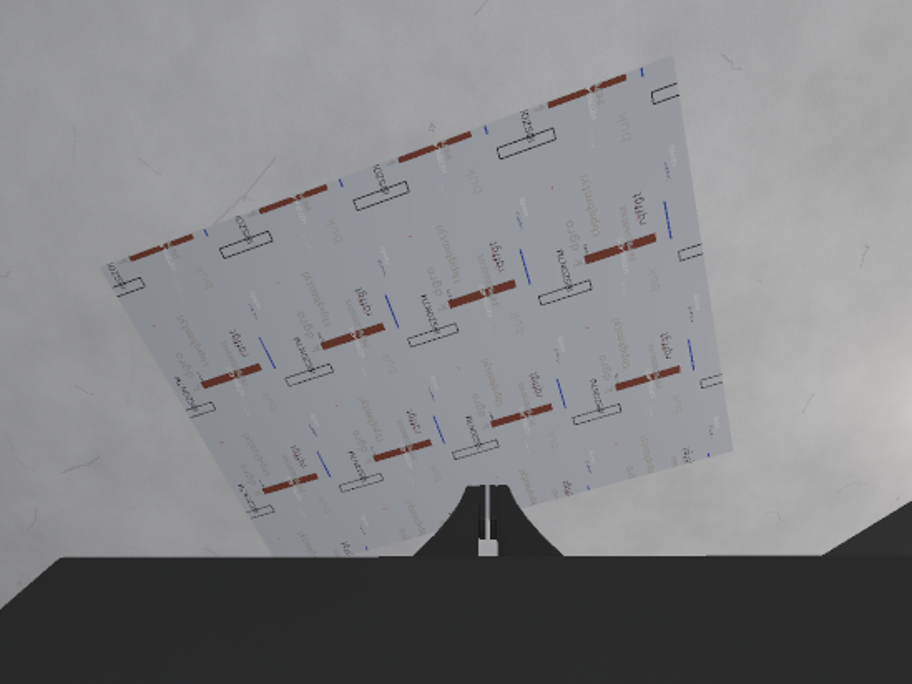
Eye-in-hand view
(1) Should the hand be moved left or right to match up with the sheet of paper at pixel (451,324)?
Solution: The answer is left.
(2) Should the hand be moved left or right to match up with the spot at pixel (191,203)?
Solution: The answer is left.
(3) Should the hand be moved left or right to match up with the spot at pixel (357,301)?
Solution: The answer is left.
(4) Should the hand be moved left or right to match up with the spot at pixel (437,485)?
Solution: The answer is left.
(5) If the hand keeps moving straight where it points, how far until the fingertips are level with the sheet of paper at pixel (451,324), in mm?
Solution: Around 146 millimetres to go.
